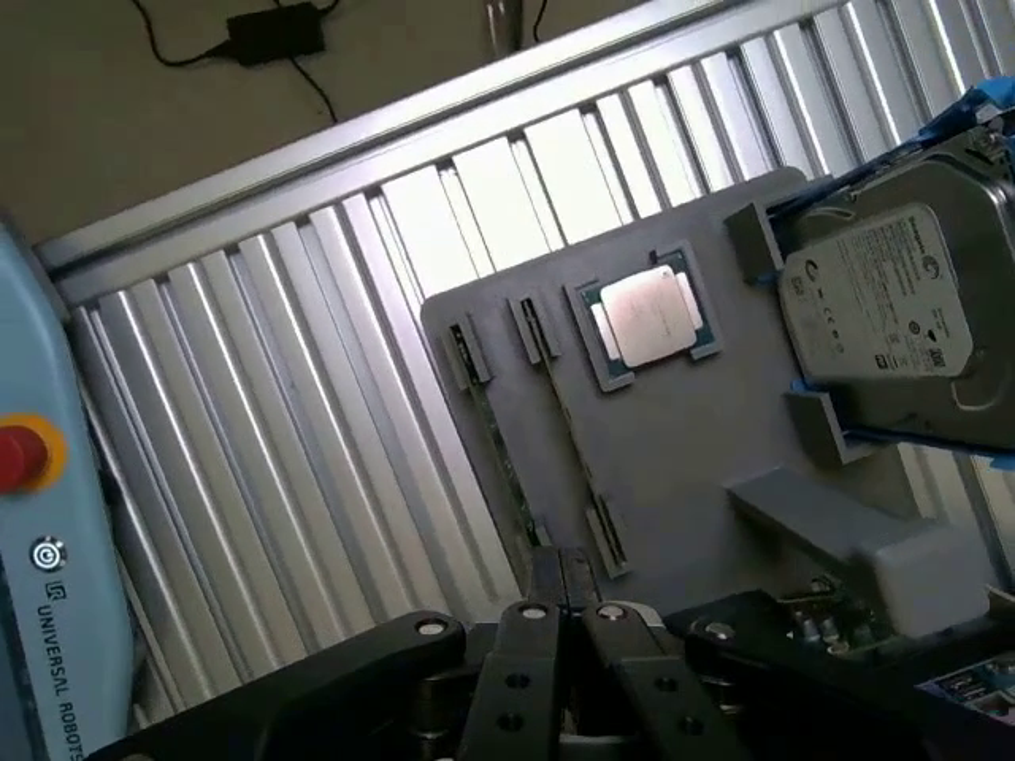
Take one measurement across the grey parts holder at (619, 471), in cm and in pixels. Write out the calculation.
Physical size ≈ 17.1 cm
Opposite edges: (483, 486), (797, 376)
Size in pixels = √((797 − 483)² + (486 − 376)²) = 333 px
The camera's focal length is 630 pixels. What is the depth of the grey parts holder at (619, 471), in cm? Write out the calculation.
Distance = focal length × physical size ÷ size in pixels = 630 × 17.1 ÷ 333 = 32.4 cm
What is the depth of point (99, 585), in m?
0.292
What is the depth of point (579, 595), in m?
0.125
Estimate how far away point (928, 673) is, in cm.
31.1
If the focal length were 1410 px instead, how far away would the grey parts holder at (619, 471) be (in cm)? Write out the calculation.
Distance = focal length × physical size ÷ size in pixels = 1410 × 17.1 ÷ 333 = 72.4 cm
